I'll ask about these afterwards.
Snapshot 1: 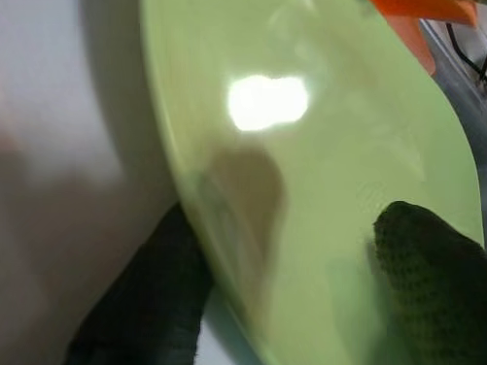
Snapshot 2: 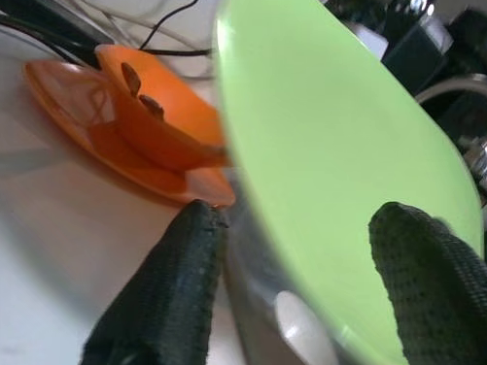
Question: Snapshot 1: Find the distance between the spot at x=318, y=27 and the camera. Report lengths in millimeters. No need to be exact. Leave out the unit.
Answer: 196

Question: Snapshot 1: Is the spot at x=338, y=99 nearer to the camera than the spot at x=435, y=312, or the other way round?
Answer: spot at x=435, y=312

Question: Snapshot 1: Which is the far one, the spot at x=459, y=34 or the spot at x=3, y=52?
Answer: spot at x=459, y=34

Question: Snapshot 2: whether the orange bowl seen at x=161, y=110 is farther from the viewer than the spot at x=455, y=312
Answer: Yep.

